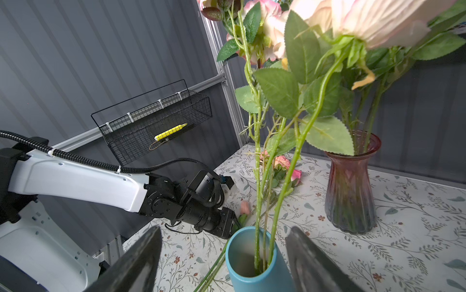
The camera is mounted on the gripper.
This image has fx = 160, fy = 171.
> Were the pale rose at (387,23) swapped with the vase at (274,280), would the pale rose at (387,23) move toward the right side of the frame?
no
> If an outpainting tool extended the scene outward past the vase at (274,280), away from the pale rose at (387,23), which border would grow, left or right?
left
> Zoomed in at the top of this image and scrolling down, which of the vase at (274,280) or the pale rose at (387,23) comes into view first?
the pale rose
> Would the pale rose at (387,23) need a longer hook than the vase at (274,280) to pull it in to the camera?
no
